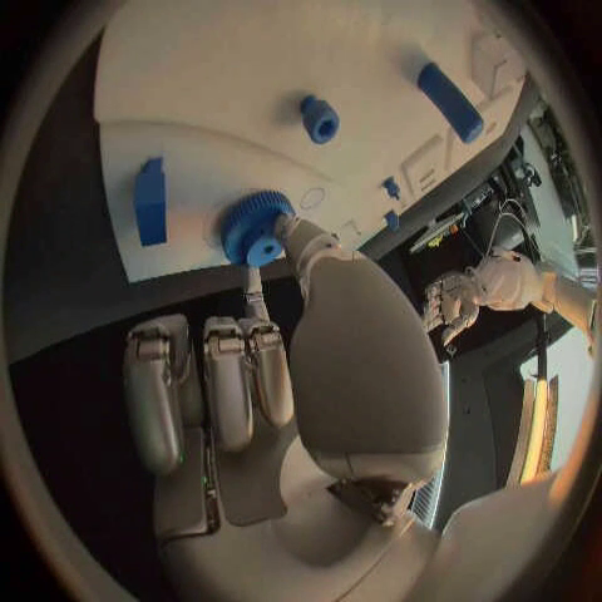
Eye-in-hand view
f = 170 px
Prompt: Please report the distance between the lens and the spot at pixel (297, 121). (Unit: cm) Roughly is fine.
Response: Roughly 6 cm.

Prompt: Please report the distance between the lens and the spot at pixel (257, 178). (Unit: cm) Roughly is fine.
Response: Roughly 9 cm.

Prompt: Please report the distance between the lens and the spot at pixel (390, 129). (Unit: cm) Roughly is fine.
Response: Roughly 9 cm.

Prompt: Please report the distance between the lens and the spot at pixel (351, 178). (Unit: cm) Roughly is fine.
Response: Roughly 13 cm.

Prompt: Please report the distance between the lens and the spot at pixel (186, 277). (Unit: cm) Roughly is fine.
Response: Roughly 15 cm.

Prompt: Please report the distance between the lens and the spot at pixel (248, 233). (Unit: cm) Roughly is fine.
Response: Roughly 12 cm.

